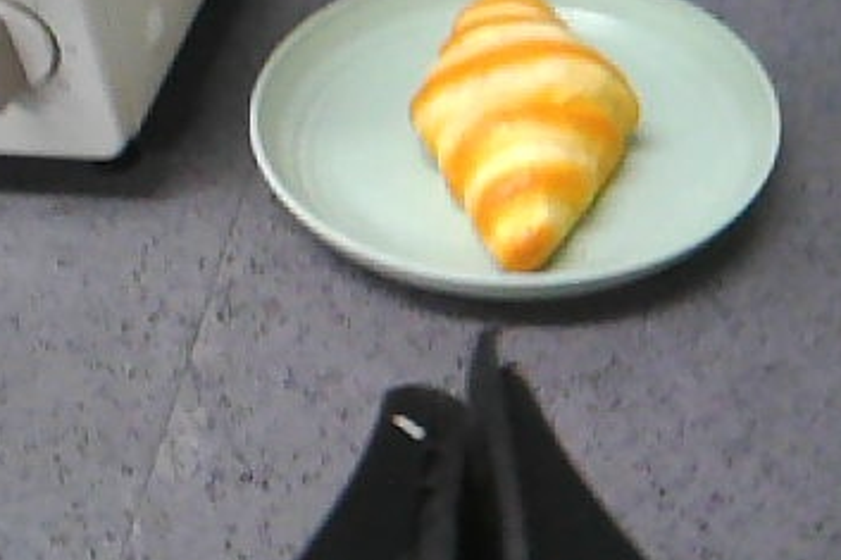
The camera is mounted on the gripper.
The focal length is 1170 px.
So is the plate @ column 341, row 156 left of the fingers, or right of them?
left
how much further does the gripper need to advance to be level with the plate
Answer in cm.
about 32.7 centimeters
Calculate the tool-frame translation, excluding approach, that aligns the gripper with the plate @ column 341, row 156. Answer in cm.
4.3 centimeters to the left, then 9.1 centimeters down
